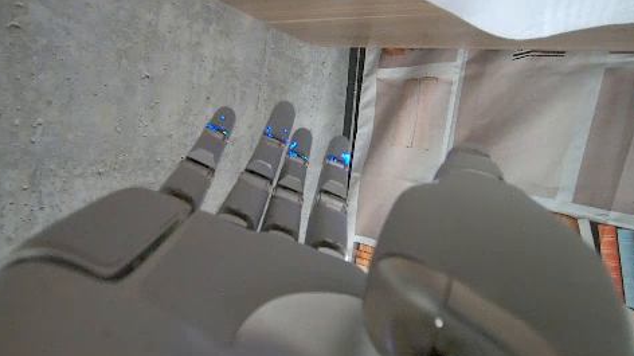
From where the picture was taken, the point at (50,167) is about 317 mm away.
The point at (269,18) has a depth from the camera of 484 mm.
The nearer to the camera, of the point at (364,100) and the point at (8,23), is the point at (8,23).
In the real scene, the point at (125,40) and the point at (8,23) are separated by 112 mm, point to point.
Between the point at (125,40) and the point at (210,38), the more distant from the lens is the point at (210,38).
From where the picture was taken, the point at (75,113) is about 321 mm away.
